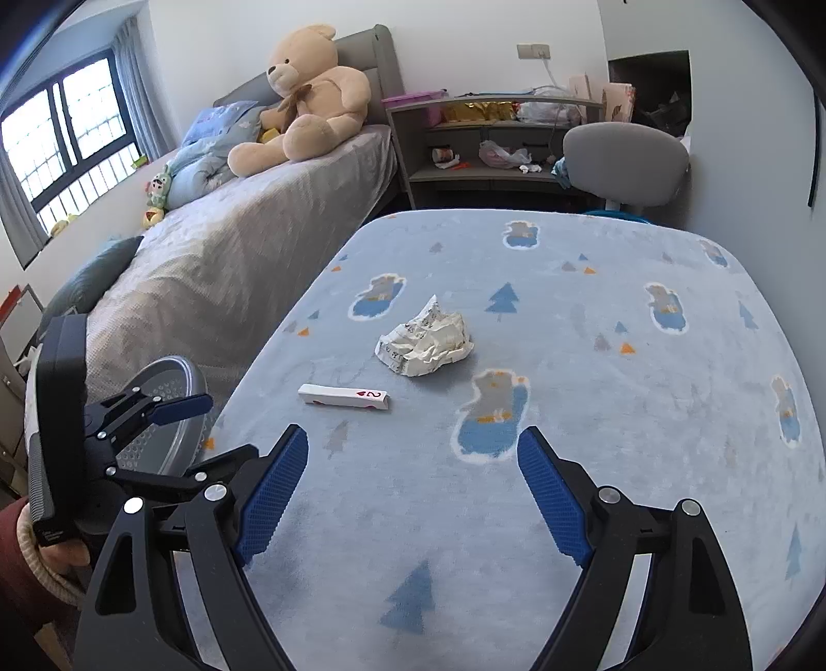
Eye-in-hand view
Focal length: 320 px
Input: Next: overall length of the paper @ x=434, y=338. A rough figure will do.
Output: 0.08 m
Input: Which sits further from the lens, the big tan teddy bear @ x=322, y=110 or the paper @ x=434, y=338?
Output: the big tan teddy bear
Input: Work out how far the small white box @ x=316, y=395 is from the big tan teddy bear @ x=322, y=110. A rough figure will do.
Output: 1.48 m
